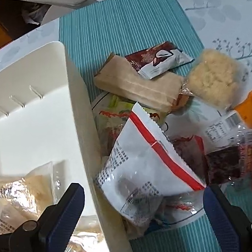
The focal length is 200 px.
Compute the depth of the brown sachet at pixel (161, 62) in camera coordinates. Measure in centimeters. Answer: Depth: 24.9 cm.
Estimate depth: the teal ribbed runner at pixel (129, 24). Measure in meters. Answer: It's about 0.311 m away.
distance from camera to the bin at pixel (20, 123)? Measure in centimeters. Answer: 29.0 cm or so.
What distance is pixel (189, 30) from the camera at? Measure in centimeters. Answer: About 28.5 cm.
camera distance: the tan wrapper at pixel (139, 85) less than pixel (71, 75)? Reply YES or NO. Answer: NO
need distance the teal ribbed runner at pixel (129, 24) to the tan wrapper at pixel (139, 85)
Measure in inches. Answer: I get 5.5 in.
